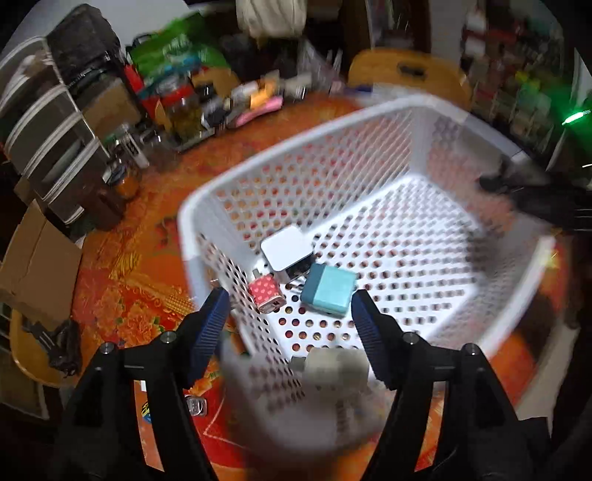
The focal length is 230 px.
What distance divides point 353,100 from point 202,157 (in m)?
0.41

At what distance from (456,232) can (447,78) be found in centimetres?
52.4

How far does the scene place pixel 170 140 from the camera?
1.536ft

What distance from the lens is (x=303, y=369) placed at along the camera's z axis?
0.19 m

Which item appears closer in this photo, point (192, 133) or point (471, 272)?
point (471, 272)

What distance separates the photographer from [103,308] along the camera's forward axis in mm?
295

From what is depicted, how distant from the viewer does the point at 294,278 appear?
25.0 cm

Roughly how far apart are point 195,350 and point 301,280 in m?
0.18

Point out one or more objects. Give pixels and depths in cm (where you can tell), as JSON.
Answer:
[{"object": "teal charger", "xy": [328, 292], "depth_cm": 20.6}, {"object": "white perforated basket", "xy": [296, 148], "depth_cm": 20.5}, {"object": "cream charger", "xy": [333, 366]}, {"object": "white cube charger", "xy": [285, 252], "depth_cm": 23.6}, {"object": "red polka-dot charger", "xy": [265, 294], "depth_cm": 21.9}]

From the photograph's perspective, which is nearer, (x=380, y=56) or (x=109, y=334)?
(x=109, y=334)

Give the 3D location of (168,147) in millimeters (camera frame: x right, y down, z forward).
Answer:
(-298, -213, 472)

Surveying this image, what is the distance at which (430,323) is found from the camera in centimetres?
18.5

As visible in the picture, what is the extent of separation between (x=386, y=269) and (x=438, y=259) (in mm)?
67

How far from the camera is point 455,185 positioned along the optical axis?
0.779 ft

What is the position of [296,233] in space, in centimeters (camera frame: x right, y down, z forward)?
(0.7, 0.0, 24.7)

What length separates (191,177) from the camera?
0.44 meters

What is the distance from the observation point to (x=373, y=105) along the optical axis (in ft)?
1.56
